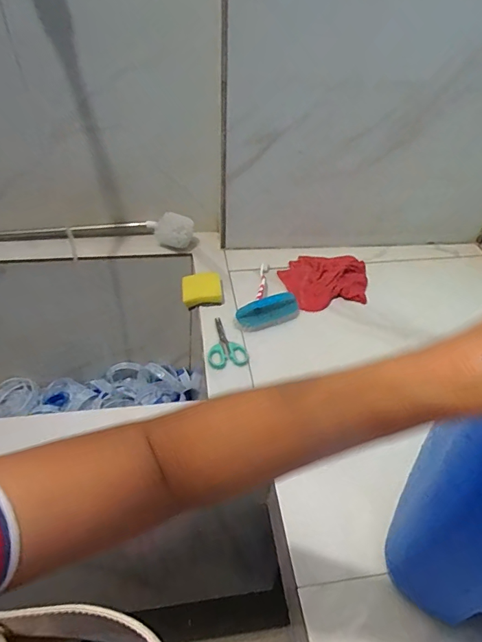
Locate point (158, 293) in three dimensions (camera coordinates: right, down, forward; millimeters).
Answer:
(-197, -65, 1029)

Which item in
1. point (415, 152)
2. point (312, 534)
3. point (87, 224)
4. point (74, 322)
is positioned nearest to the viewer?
point (312, 534)

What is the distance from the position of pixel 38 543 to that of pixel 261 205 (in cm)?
77.1

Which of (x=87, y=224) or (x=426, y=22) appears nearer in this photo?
(x=426, y=22)

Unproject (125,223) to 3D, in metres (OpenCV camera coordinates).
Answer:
(-0.256, -0.216, 0.962)

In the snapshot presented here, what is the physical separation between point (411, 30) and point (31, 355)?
1053 millimetres

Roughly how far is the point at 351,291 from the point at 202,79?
1.673ft

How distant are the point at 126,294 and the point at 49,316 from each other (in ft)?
0.642

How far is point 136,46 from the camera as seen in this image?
702mm

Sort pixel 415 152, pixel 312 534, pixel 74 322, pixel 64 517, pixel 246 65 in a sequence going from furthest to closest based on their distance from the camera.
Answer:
pixel 74 322 → pixel 415 152 → pixel 246 65 → pixel 312 534 → pixel 64 517

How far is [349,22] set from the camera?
683 millimetres

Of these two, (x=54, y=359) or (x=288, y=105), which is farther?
(x=54, y=359)

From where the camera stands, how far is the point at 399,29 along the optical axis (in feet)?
2.346

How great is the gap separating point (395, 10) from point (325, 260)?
17.38 inches

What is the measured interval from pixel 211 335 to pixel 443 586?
545 mm

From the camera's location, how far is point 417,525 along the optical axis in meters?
0.435

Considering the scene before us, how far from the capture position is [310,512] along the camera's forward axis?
1.757ft

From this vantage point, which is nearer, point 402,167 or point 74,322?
point 402,167

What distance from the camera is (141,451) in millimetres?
279

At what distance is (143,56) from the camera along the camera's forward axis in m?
0.725

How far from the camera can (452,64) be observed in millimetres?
769

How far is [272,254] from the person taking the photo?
95.6 cm

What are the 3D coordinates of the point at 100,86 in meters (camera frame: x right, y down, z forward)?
(-0.245, -0.410, 0.755)
